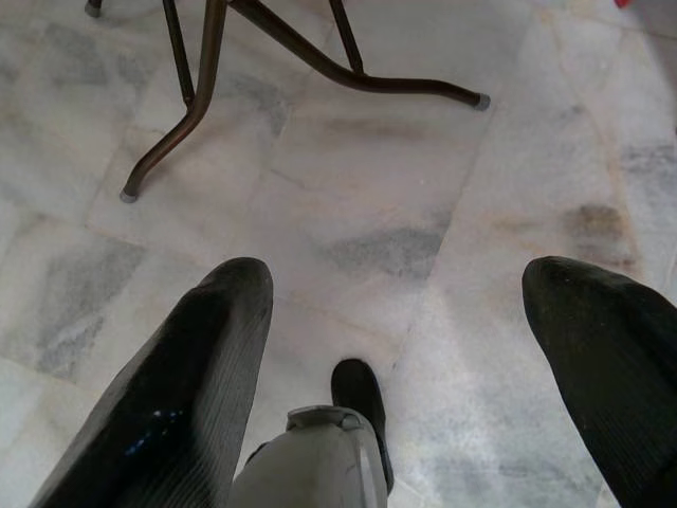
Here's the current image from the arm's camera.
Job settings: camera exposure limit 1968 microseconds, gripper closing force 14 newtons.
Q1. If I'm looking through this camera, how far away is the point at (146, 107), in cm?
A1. 81.1 cm from the camera.

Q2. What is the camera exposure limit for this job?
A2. 1968 microseconds

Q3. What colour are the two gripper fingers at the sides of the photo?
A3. The gripper fingers are black.

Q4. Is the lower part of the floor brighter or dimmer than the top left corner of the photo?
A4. The lower part of the floor is brighter.

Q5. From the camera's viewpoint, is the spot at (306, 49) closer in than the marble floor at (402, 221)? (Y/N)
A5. Y

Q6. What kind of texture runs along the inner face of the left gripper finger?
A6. Fine parallel ridges

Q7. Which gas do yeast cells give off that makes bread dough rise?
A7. Yeast gives off carbon dioxide.

